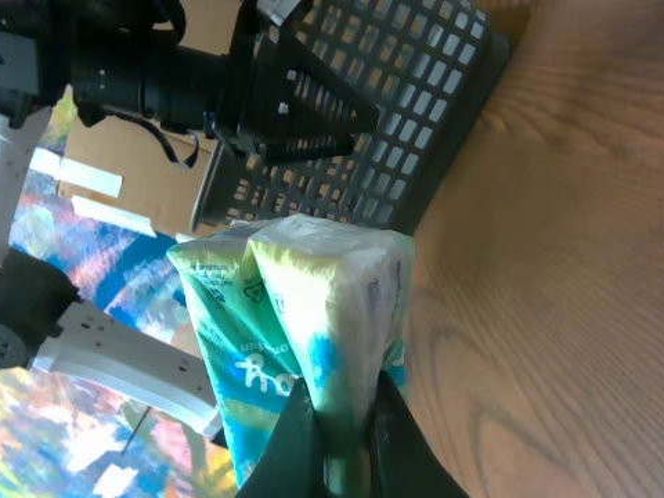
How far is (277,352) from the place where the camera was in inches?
3.86

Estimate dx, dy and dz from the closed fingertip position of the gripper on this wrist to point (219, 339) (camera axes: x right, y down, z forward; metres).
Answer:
(-0.026, -0.014, 0.008)

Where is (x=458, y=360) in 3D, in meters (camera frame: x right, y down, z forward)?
(0.117, 0.102, 0.413)

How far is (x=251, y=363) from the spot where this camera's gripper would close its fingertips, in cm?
2.1

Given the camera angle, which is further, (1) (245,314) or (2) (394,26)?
(2) (394,26)

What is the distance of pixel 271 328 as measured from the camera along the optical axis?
0.097 m

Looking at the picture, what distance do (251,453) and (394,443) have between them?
0.191 feet

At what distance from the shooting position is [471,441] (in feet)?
1.174

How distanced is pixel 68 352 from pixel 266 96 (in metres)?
0.321

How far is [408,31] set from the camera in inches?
19.36

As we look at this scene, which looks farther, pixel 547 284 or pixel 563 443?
pixel 547 284

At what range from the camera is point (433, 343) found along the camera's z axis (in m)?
0.463

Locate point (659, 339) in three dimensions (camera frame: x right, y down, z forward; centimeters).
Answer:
(17.8, 4.9, 24.3)

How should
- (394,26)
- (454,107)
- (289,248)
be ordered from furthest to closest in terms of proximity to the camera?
(454,107), (394,26), (289,248)

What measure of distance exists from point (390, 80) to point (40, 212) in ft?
3.044

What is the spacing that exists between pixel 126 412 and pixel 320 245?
1284mm

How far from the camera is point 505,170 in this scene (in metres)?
0.450

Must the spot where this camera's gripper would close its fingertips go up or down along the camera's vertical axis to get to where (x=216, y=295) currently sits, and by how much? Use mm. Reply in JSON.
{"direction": "up", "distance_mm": 24}

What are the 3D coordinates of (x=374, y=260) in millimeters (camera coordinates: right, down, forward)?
(8, 2, 84)

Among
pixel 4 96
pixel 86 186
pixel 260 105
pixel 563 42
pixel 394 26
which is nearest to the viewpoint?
pixel 260 105

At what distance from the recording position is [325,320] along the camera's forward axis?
0.077m

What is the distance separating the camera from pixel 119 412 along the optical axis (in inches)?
46.04

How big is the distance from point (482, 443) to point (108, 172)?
3.207ft

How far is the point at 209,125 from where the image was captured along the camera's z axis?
1.011 feet

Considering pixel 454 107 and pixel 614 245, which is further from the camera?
pixel 454 107

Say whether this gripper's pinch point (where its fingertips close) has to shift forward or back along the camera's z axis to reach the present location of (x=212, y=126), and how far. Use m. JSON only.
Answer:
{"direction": "forward", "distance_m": 0.208}

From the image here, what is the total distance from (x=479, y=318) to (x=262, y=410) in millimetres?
337
